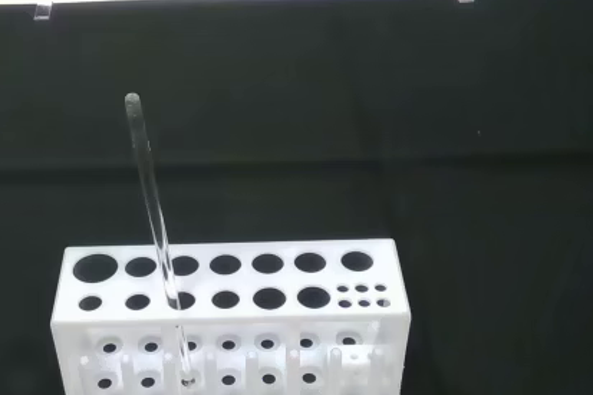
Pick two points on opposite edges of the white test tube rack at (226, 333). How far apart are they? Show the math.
Real size ≈ 22.6 cm
Edges: (55, 346), (407, 337)
Apparent size = √((407 - 55)² + (346 - 337)²) = 352 px
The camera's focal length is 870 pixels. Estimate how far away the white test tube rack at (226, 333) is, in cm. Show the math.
Depth = focal length × real size / apparent size = 870 × 22.6 / 352 = 55.9 cm
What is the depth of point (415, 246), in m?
0.728
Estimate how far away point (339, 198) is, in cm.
77.4
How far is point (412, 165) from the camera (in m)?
0.808
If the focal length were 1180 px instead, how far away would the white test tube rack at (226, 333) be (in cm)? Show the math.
Depth = focal length × real size / apparent size = 1180 × 22.6 / 352 = 75.8 cm
